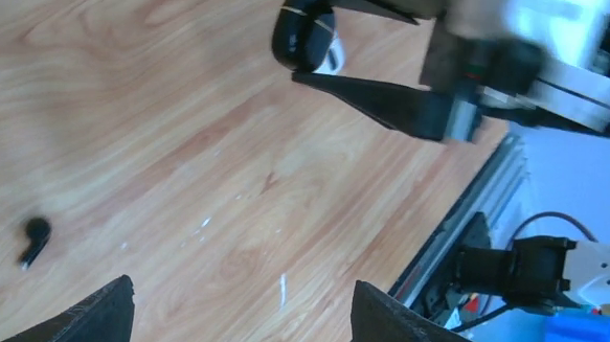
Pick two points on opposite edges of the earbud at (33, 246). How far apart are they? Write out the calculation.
Real span ≈ 2.9 cm
Edge pixels: (31, 264), (39, 216)
Apparent span = √((39 − 31)² + (264 − 216)²) = 49 px
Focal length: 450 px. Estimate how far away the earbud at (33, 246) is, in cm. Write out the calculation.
Distance = focal length × real span ÷ apparent span = 450 × 2.9 ÷ 49 = 26.6 cm
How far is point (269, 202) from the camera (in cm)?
39.8
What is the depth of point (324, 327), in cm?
45.5
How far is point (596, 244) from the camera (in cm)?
49.2
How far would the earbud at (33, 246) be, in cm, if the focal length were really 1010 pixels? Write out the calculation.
Distance = focal length × real span ÷ apparent span = 1010 × 2.9 ÷ 49 = 59.8 cm
